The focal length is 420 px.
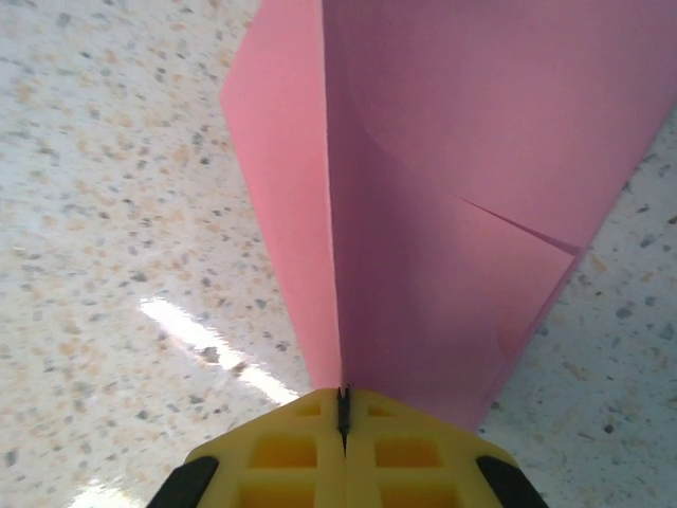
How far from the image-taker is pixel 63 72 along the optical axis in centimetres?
11.9

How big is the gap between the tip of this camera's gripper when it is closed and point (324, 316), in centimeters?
2.4

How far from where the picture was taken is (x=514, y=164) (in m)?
0.095

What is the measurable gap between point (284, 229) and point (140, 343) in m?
0.054

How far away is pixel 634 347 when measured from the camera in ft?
0.307

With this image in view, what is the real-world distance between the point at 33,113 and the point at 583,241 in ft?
0.505

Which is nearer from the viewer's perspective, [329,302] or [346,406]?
[346,406]

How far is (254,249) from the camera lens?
110 mm

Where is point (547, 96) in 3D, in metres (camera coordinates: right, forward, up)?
(0.047, 0.092, 0.036)

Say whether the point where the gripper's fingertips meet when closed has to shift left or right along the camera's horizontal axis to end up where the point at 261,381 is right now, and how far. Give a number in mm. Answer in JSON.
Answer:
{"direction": "left", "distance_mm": 22}

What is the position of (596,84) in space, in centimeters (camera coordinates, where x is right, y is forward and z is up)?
(5.7, 9.1, 3.9)

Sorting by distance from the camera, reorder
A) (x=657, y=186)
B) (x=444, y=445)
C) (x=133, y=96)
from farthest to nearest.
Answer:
(x=133, y=96)
(x=657, y=186)
(x=444, y=445)

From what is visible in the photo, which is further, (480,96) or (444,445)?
(480,96)

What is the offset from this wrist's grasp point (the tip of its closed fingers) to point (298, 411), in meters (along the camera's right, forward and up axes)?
(-0.009, -0.014, 0.005)

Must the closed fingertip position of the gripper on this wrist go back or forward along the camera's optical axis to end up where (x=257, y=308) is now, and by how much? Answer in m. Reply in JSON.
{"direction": "forward", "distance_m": 0.017}

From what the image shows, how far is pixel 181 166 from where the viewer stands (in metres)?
0.113

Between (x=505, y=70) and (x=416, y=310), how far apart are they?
0.059 m

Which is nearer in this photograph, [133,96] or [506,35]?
[506,35]

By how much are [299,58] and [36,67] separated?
0.081 m

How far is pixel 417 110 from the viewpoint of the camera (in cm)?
9.9

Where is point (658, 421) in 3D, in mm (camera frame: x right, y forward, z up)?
(72, 93, -37)

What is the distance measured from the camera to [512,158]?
3.72 inches

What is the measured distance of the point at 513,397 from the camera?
99 millimetres

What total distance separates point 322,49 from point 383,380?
84 millimetres

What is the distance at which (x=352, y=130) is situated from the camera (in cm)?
10.3

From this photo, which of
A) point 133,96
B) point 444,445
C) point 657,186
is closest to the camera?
point 444,445
